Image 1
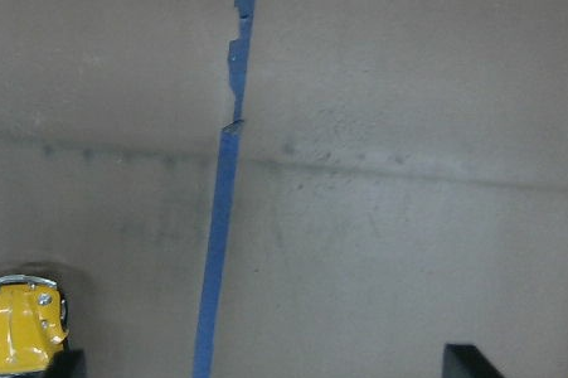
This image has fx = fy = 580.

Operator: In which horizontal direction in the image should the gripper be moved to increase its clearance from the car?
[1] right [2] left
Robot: 1
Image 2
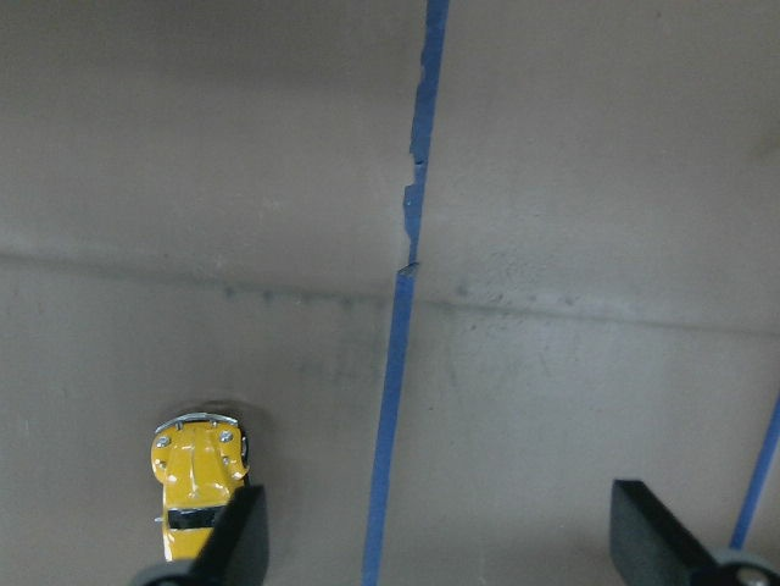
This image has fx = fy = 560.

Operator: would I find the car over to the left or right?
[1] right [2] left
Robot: 2
